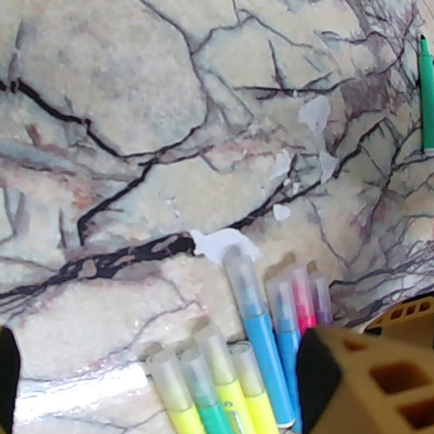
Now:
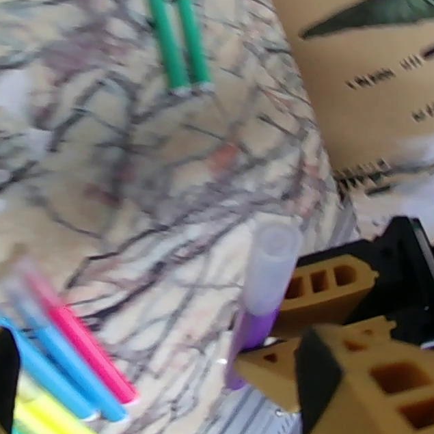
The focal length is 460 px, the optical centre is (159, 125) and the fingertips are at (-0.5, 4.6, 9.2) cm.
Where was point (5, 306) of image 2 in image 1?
[266, 306]
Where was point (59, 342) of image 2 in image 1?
[294, 348]
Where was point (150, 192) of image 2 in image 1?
[390, 236]
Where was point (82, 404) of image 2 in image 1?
[286, 410]
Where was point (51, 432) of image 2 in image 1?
[252, 430]
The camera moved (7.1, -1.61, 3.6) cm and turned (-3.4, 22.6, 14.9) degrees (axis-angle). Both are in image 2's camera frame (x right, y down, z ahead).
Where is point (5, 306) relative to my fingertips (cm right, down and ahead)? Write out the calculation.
In image 1: (266, 306)
Lens distortion: too large to triangulate
Estimated depth ≈ 23.5 cm
Right of the camera ≈ -8.7 cm
Down from the camera ≈ 10.3 cm
From the fingertips = (right, down, depth) − fingertips = (-8.7, 10.3, 23.5) − (-0.5, 4.6, 9.2) = (-8.2, 5.7, 14.3) cm
Between the fingers? no
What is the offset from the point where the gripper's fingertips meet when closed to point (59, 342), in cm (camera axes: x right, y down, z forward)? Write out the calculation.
In image 1: (294, 348)
Lens distortion: too large to triangulate
Estimated depth ≈ 24.1 cm
Right of the camera ≈ -5.9 cm
Down from the camera ≈ 12.7 cm
From the fingertips = (right, down, depth) − fingertips = (-5.9, 12.7, 24.1) − (-0.5, 4.6, 9.2) = (-5.4, 8.1, 14.9) cm
Between the fingers? no
